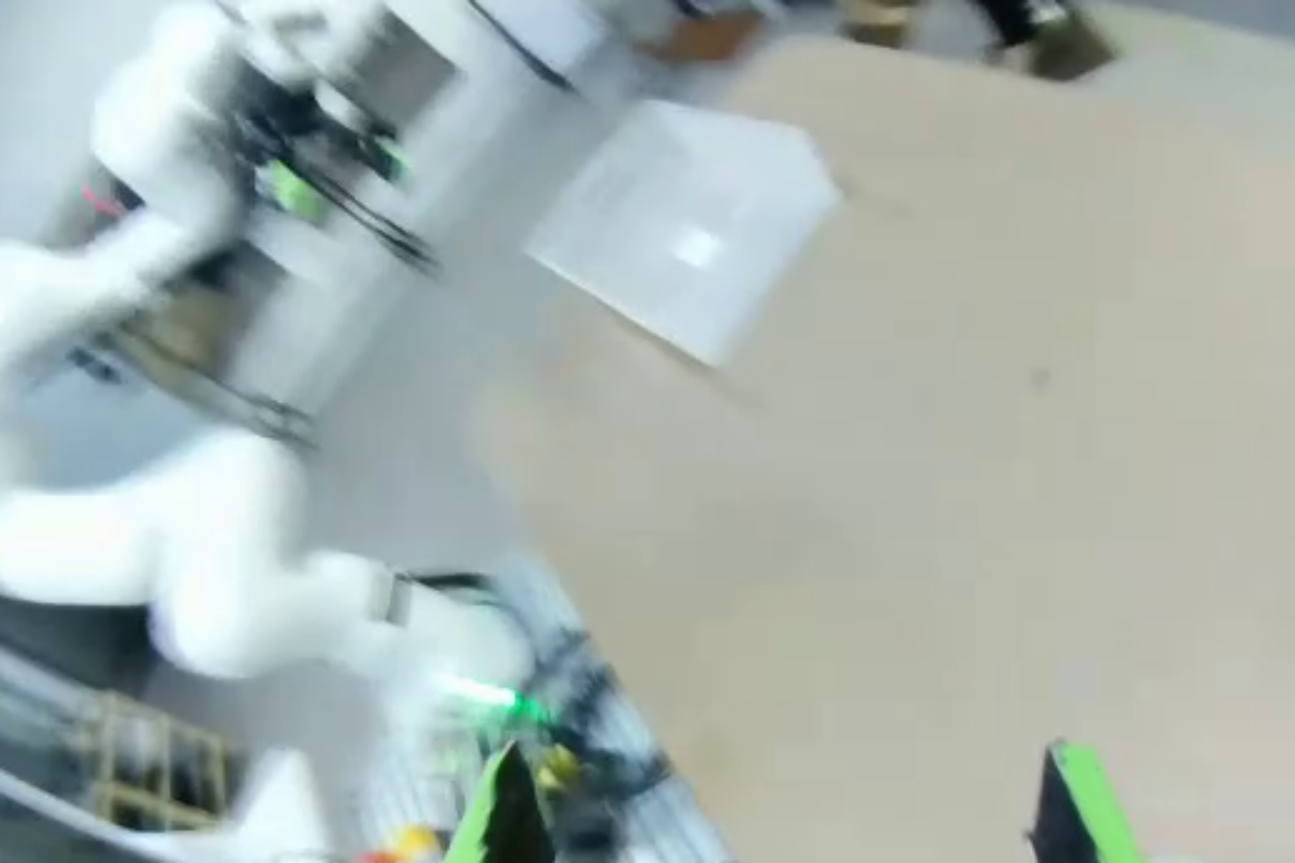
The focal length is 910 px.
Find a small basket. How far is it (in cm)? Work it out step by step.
Pixel: (688, 233)
Edge pixels: (618, 311), (755, 120)
Size in pixels = √((755 − 618)² + (311 − 120)²) = 235 px
True size ≈ 23.0 cm
Distance from the camera = focal length × true size / size in pixels = 910 × 23.0 / 235 = 89.1 cm
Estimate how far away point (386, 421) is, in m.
3.164
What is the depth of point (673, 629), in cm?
65.9
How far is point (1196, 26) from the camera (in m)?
1.740
